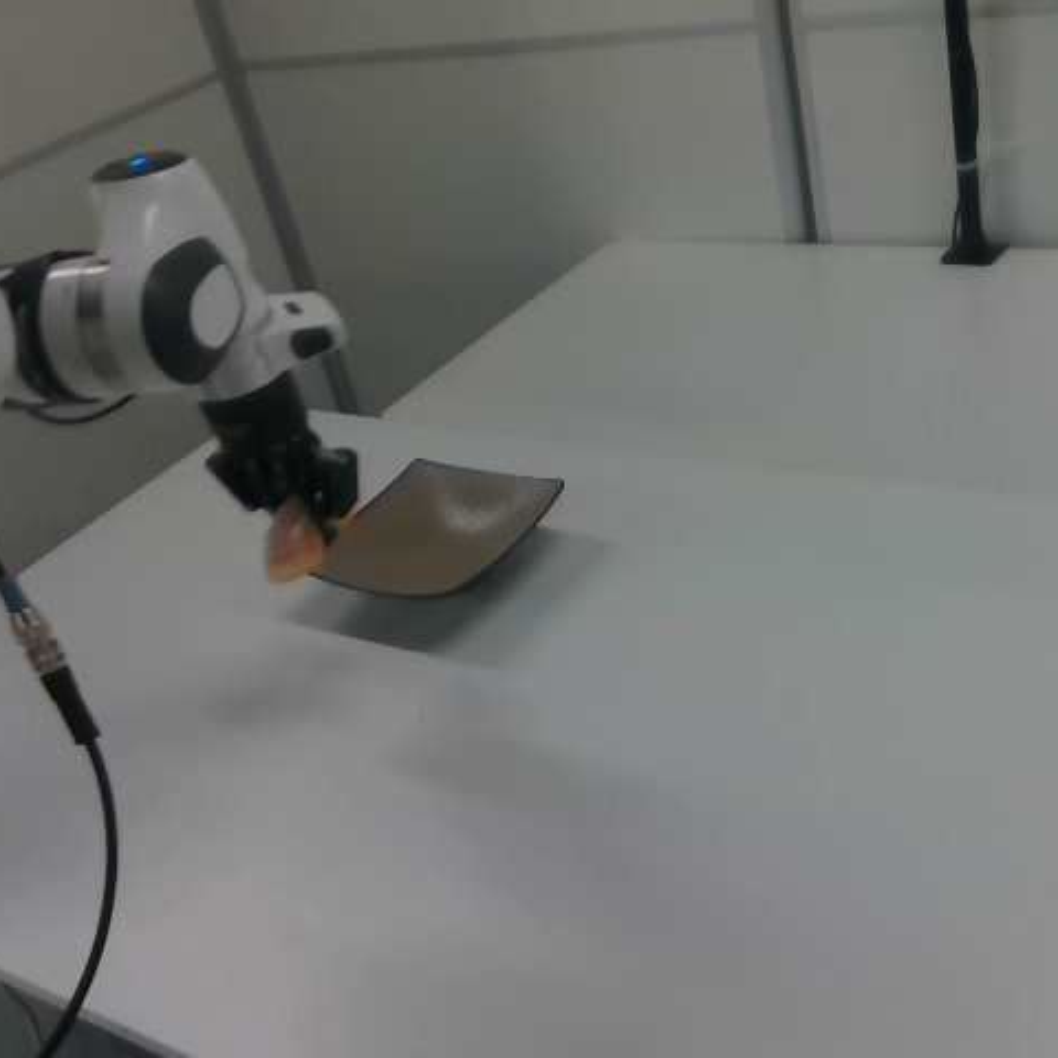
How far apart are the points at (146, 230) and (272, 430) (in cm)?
20.1
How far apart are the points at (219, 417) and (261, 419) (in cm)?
3.2
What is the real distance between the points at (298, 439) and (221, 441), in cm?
5.9
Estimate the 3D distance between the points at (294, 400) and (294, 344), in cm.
5.6
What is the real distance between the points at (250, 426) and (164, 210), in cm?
19.1
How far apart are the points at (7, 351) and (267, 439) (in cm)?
36.6
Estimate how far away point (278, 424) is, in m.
1.058
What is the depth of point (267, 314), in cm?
102.1
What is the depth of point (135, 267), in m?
0.886
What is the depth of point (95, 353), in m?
0.885
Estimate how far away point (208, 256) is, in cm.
92.6
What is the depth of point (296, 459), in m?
1.091
